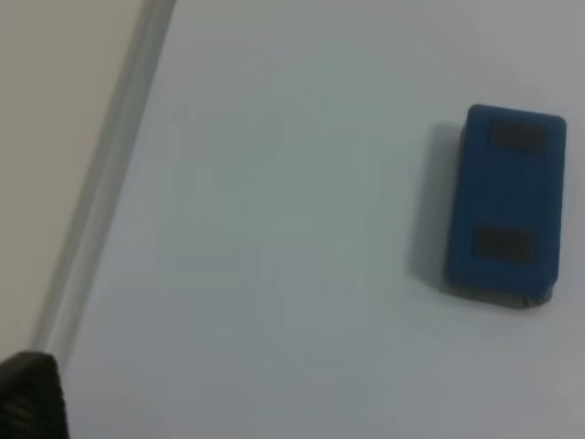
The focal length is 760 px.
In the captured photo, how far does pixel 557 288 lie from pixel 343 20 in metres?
0.226

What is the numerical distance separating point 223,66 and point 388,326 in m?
0.206

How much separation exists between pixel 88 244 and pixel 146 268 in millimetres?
36

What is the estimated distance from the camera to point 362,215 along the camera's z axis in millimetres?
423

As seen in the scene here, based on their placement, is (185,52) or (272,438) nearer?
(272,438)

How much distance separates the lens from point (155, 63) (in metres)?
0.496

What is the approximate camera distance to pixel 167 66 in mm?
492

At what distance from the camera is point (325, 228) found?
41.8 centimetres

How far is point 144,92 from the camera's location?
1.580ft

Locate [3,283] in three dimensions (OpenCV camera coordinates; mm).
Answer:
(-147, 33, 399)

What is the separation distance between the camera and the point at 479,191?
0.393m

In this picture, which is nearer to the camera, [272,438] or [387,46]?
[272,438]

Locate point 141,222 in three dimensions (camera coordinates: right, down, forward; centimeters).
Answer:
(-8.2, 0.2, 42.2)

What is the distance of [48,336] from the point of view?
378 mm

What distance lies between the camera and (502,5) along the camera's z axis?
0.505 metres

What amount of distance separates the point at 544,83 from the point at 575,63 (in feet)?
0.090

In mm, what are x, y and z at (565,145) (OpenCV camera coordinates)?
(147, -40, 408)

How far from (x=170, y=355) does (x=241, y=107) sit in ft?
0.546

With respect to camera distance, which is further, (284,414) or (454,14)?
(454,14)

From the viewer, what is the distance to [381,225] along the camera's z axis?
1.374 feet

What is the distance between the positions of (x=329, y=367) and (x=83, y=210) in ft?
0.541
